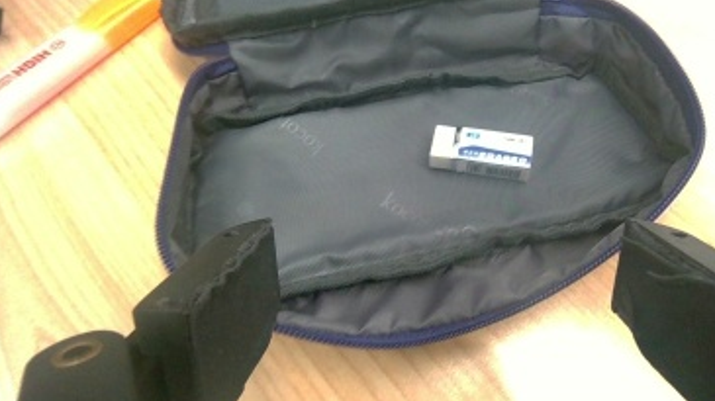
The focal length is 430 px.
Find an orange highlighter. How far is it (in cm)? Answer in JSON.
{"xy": [32, 81], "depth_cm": 21.0}
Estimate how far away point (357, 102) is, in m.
0.210
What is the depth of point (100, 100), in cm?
22.0
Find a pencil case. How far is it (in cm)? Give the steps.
Position in the image: (426, 251)
Edges: (167, 165), (696, 165)
Span in pixels = 696 - 167 = 529 px
True span: about 18.8 cm
Depth = focal length * true span / span in pixels = 430 * 18.8 / 529 = 15.3 cm
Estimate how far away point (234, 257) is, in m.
0.079
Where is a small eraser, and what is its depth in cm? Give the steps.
Position in the image: (471, 151)
Edges: (431, 145), (532, 159)
Span in pixels = sqrt((532 - 431)^2 + (159 - 145)^2) = 102 px
True span: about 4.3 cm
Depth = focal length * true span / span in pixels = 430 * 4.3 / 102 = 18.1 cm
